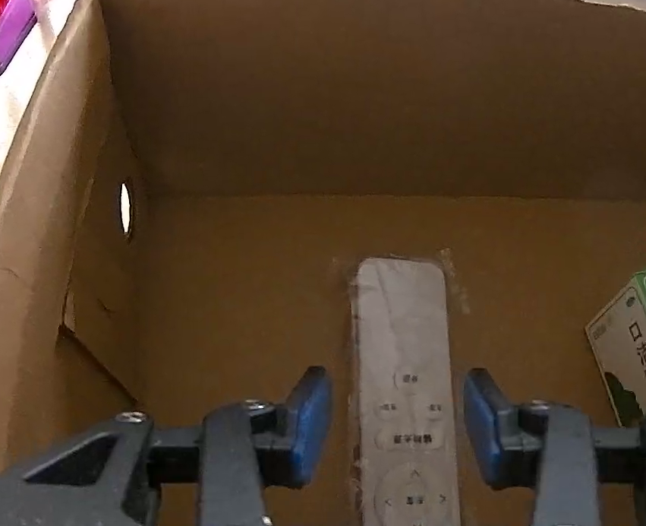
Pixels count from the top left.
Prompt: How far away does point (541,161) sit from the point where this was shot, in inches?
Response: roughly 10.0 inches

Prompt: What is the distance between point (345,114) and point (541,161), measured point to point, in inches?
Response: roughly 4.0 inches

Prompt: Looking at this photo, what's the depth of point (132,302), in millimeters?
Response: roughly 227 millimeters

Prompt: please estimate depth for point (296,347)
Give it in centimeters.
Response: roughly 24.1 centimeters

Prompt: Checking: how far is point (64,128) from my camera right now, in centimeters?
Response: roughly 15.2 centimeters

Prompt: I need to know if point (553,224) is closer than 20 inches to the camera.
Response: yes

